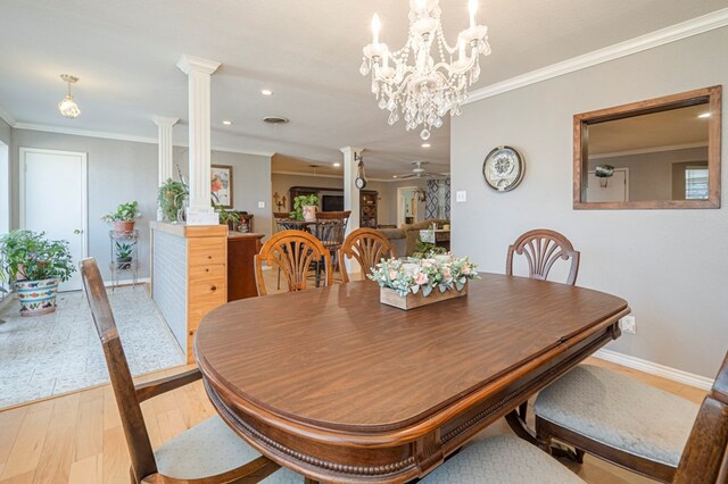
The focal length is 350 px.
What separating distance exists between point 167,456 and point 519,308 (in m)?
1.25

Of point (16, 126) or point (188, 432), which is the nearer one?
point (188, 432)

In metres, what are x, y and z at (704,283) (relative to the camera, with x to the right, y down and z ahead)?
(2.20, 0.27, 2.25)

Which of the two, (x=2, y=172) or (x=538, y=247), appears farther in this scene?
(x=2, y=172)

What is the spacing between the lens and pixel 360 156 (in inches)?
253

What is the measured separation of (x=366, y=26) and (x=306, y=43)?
493mm

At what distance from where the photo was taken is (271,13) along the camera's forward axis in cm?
212

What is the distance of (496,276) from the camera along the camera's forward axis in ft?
6.83

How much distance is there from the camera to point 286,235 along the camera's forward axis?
1806 millimetres

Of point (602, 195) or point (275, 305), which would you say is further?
point (602, 195)

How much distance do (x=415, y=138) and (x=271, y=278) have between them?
337 cm

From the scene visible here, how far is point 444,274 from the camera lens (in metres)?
1.39

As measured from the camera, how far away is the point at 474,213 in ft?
11.6

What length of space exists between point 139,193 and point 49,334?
9.70 feet

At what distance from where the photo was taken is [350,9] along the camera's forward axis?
2.08 meters

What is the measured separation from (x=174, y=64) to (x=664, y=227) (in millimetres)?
3912

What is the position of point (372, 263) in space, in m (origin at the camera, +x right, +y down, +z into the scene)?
(0.05, 0.13, 2.16)

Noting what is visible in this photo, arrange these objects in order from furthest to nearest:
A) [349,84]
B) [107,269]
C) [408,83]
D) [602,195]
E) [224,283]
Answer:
1. [602,195]
2. [107,269]
3. [349,84]
4. [224,283]
5. [408,83]

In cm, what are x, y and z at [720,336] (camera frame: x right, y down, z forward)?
(226, 60, 220)

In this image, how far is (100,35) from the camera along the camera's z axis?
2430mm

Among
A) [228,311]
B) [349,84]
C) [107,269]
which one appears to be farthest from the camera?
[107,269]

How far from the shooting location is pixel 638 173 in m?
6.12

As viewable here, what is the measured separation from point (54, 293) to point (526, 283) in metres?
4.86
